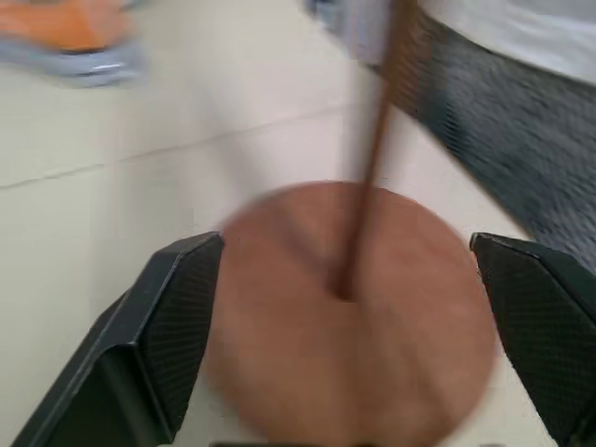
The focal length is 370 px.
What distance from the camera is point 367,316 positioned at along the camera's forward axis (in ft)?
0.485

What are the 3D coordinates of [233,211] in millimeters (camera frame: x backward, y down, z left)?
(-209, -6, 35)

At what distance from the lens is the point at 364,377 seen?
133 mm

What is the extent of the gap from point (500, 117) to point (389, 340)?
254mm

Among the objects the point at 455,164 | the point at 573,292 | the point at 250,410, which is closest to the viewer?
the point at 573,292

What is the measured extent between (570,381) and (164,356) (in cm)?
7.2

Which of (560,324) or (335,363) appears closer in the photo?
(560,324)

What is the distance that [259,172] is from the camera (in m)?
0.233

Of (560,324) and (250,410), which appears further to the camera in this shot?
(250,410)

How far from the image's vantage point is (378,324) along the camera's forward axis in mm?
146

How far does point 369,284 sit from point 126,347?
0.381ft

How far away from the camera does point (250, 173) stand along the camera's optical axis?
0.765ft

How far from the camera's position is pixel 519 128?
11.81 inches

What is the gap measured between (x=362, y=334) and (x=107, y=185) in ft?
0.588

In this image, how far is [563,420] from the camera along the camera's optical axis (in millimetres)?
67

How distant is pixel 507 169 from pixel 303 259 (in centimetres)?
24.8

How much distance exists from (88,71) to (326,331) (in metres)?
0.305

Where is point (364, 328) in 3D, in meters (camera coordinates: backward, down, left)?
(-0.144, 0.042, -0.027)

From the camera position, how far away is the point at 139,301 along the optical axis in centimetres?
6.4

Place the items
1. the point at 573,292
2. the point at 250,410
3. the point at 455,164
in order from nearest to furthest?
the point at 573,292
the point at 250,410
the point at 455,164

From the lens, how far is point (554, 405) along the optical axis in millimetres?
69

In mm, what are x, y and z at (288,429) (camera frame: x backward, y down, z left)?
(-123, 70, 2)
